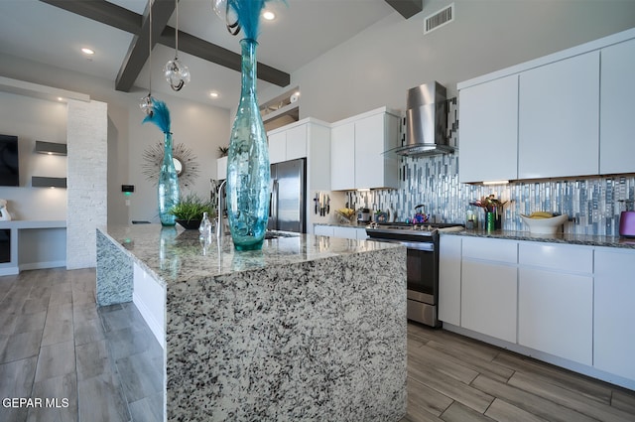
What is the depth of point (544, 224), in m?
2.23
